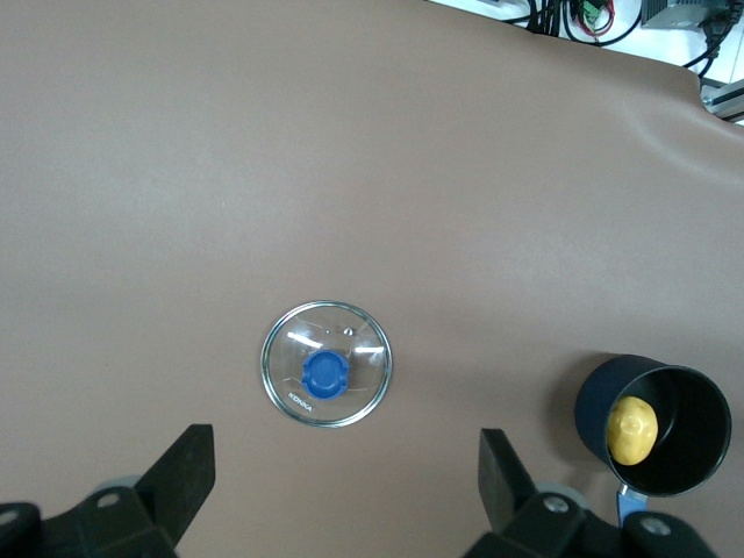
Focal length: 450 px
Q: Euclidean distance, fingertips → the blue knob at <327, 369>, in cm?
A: Approximately 39.1 cm.
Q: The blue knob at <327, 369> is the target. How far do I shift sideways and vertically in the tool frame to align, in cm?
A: 4.9 cm to the left, 7.5 cm down.
